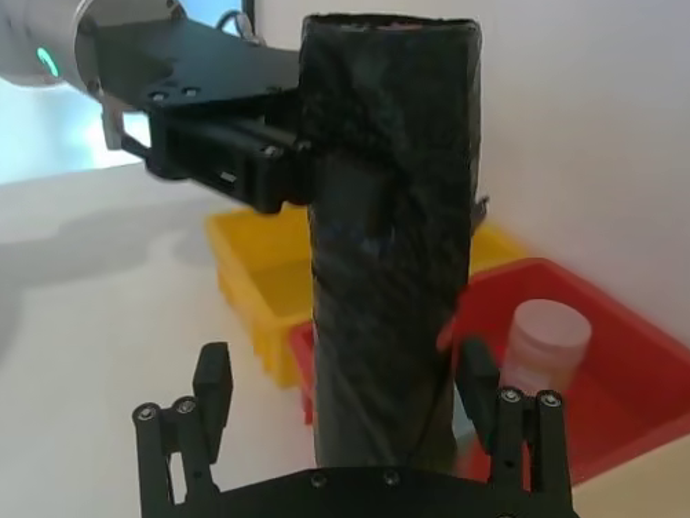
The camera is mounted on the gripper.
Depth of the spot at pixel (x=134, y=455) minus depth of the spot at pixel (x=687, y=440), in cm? Roughly 6.1 cm
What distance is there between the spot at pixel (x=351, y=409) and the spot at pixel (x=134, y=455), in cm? Roughly 25.8 cm
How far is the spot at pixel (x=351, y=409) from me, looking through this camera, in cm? Roughly 16.9 cm
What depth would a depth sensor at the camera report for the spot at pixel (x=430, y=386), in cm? Roughly 16.7 cm
